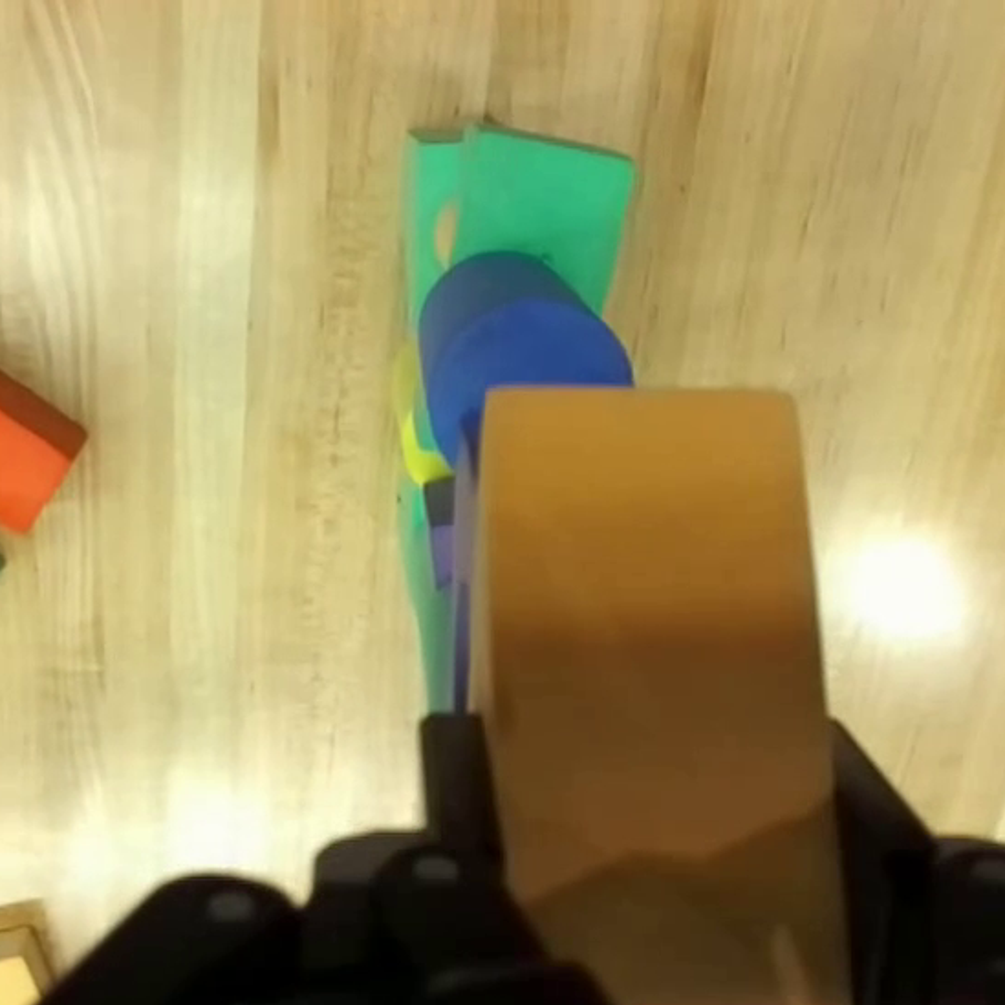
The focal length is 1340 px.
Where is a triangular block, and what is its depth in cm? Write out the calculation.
Position in the image: (647, 586)
Opposite edges: (481, 731), (829, 712)
Apparent size = √((829 - 481)² + (731 - 712)²) = 349 px
Physical size ≈ 3.9 cm
Distance from the camera = focal length · physical size / apparent size = 1340 · 3.9 / 349 = 15.0 cm
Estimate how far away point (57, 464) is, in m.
0.47
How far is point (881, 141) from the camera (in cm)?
48.3
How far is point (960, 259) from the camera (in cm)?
50.4
